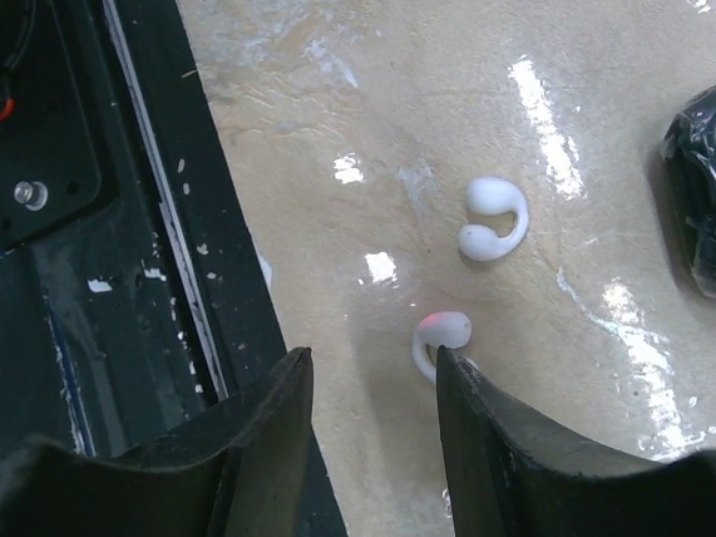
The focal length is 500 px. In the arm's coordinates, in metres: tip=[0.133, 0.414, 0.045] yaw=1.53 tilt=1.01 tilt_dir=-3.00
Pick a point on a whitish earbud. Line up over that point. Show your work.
Whitish earbud: pixel (490, 196)
Where the gripper would land: (398, 356)
Offset right in the image ≈ 0.035 m
Offset up in the image ≈ 0.052 m
Image right, in the arm's axes = (cos(yaw), sin(yaw)) = (cos(1.53), sin(1.53)) = (0.041, 0.999)
Image up, in the arm's axes = (-sin(yaw), cos(yaw)) = (-0.999, 0.041)
Move = offset right × image right + offset up × image up = 0.035 × (0.041, 0.999) + 0.052 × (-0.999, 0.041) = (-0.051, 0.037) m
New position = tip + move = (0.133, 0.414) + (-0.051, 0.037) = (0.082, 0.451) m
Length of the move = √((-0.051)² + 0.037²) = 0.063 m
Already lined up (within 0.02 m)? 0.063 ≥ 0.02, so no
